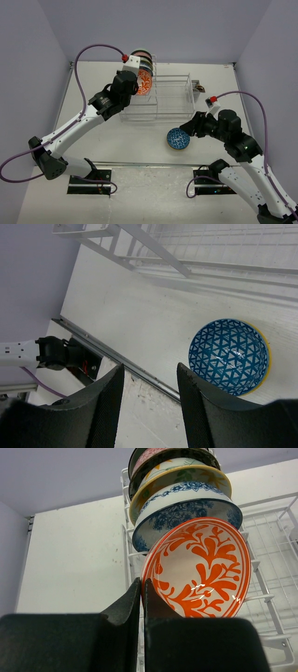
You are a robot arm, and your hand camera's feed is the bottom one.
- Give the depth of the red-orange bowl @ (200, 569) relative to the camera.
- 0.19 meters.
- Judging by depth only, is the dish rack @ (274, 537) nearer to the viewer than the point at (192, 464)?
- No.
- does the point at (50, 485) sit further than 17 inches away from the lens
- Yes.
